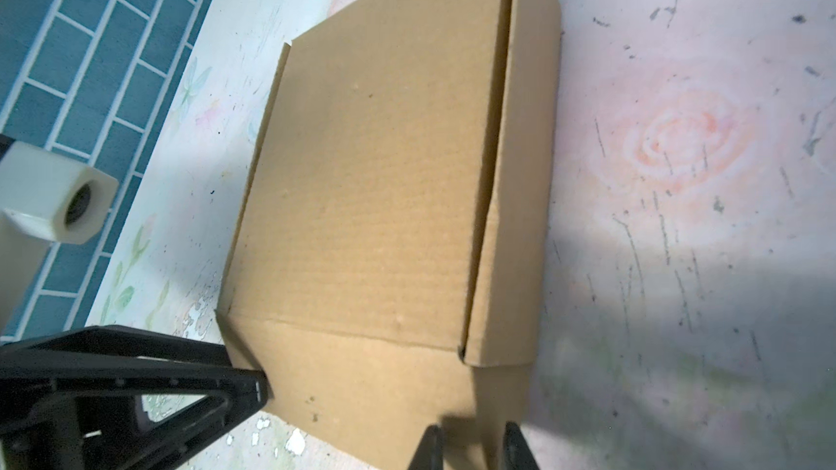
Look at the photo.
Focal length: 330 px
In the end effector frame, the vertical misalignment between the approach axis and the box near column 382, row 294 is 3 centimeters up.
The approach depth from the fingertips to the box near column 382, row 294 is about 3 centimeters.
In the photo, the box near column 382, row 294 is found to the left of the gripper.
